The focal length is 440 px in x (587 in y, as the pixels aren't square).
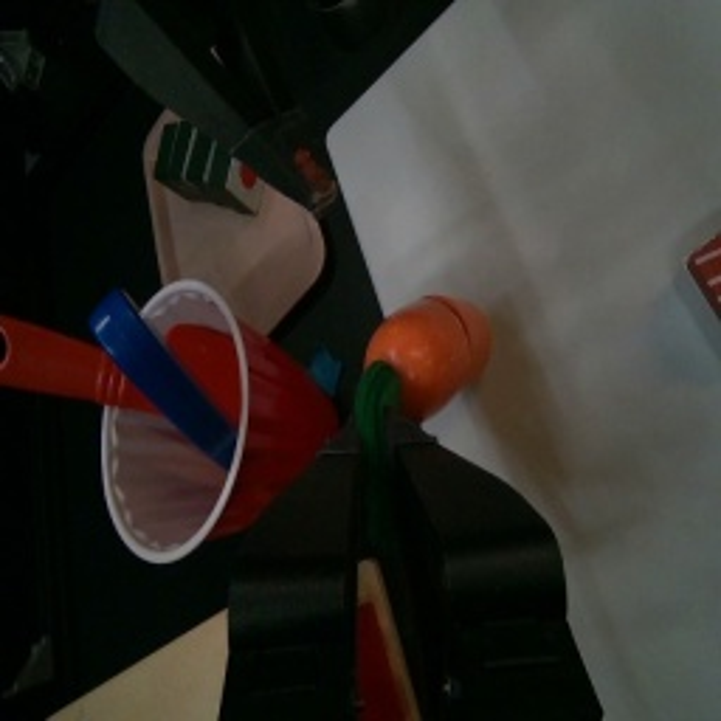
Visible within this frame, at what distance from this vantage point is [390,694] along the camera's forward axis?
0.228 m

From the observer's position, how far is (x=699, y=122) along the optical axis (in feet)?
0.694

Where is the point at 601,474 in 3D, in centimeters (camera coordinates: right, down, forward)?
(11.6, 4.0, 21.1)

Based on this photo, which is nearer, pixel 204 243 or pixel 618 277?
pixel 618 277

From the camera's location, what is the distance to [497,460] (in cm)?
23.5

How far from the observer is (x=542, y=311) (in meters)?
0.234

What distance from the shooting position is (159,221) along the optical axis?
1.290ft

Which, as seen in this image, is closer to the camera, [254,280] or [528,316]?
[528,316]

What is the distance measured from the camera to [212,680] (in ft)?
0.570

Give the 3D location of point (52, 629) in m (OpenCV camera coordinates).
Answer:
(-0.263, 0.170, 0.373)

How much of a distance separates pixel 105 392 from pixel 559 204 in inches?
9.87

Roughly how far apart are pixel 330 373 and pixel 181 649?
149 millimetres

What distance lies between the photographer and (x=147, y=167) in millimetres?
416

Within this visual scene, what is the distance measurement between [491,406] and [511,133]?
0.121 m

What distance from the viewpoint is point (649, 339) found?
0.686ft

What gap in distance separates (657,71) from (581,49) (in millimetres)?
40

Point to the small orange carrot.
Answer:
(429, 350)
